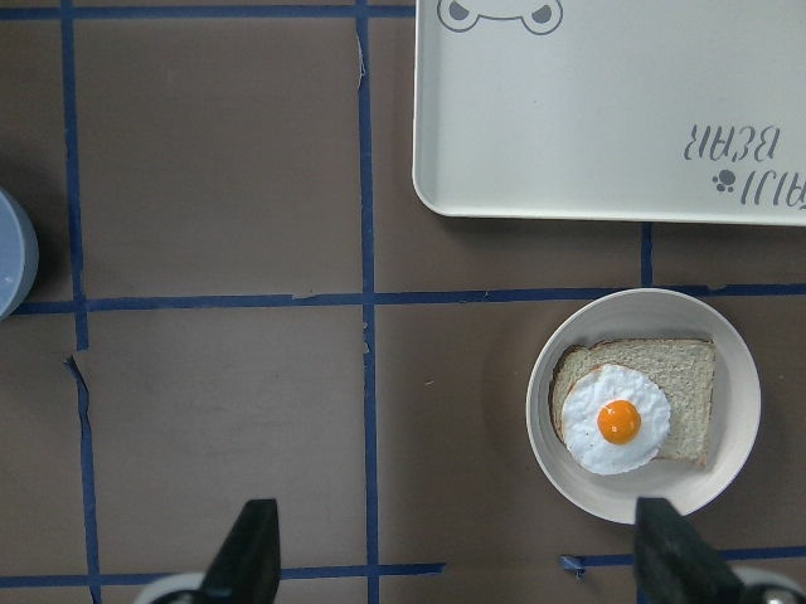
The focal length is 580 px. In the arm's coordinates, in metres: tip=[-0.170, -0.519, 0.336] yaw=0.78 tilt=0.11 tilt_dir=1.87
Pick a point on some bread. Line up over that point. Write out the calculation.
Bread: at (678, 365)
Spot straight below the gripper: (404, 364)
Offset right in the image ~ 0.231 m
Offset up in the image ~ -0.004 m
Image right, in the arm's axes = (cos(yaw), sin(yaw)) = (cos(0.78), sin(0.78)) = (0.711, 0.703)
Image up, in the arm's axes = (-sin(yaw), cos(yaw)) = (-0.703, 0.711)
Move = offset right * image right + offset up * image up = 0.231 * (0.711, 0.703) + (-0.004) * (-0.703, 0.711) = (0.167, 0.160) m
Goal = tip + move = (-0.170, -0.519) + (0.167, 0.160) = (-0.003, -0.359) m
Distance to move = sqrt(0.167**2 + 0.160**2) = 0.231 m
Lined up already (within 0.02 m)? 0.231 >= 0.02, so no
